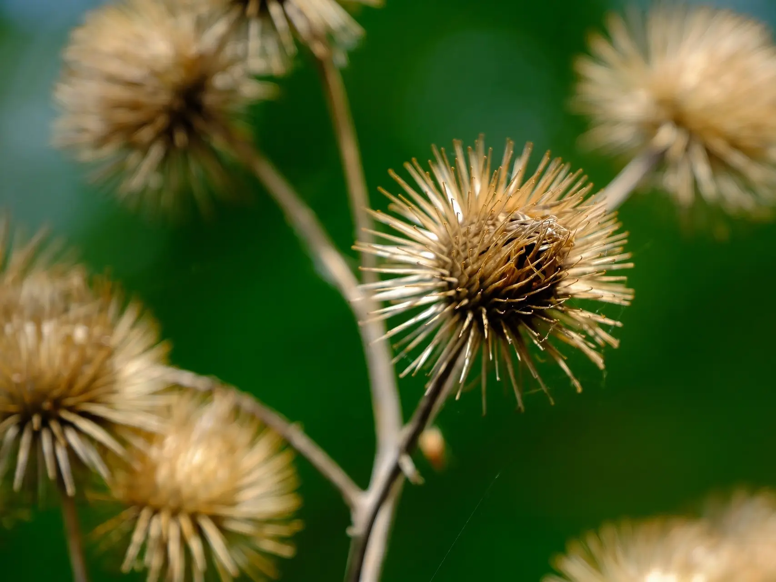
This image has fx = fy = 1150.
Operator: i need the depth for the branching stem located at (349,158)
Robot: roughly 15.7cm
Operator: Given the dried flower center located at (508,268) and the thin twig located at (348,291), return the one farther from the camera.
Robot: the thin twig
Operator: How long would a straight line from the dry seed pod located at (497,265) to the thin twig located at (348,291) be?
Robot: roughly 4.0cm
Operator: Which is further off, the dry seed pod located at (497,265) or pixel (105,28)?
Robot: pixel (105,28)
